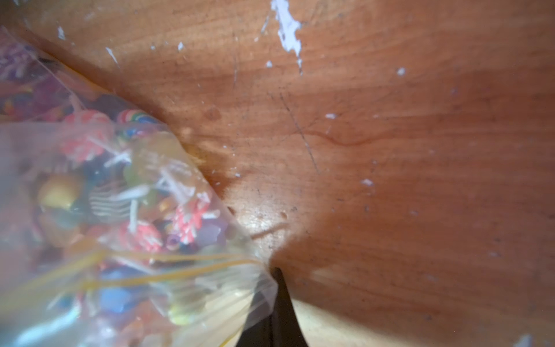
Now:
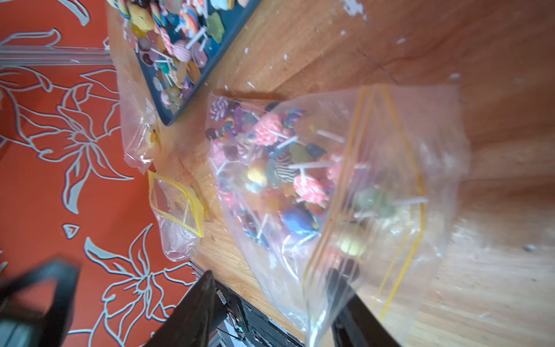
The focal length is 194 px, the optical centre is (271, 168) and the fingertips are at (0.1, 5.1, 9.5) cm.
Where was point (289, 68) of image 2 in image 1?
[182, 65]
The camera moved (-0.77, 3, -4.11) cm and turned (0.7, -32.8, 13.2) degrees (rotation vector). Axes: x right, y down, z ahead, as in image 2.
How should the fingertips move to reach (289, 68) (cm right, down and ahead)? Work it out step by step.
In image 1: (182, 65)
Lens distortion: small, but non-square pixels can throw off triangulation
Depth ≈ 14.5 cm
Right of the camera ≈ 1.3 cm
Down from the camera ≈ -7.0 cm
From the fingertips = (right, down, depth) - fingertips = (1.3, -7.0, 14.5) - (0.1, 5.1, 9.5) = (1.2, -12.1, 5.0) cm
Between the fingers? no
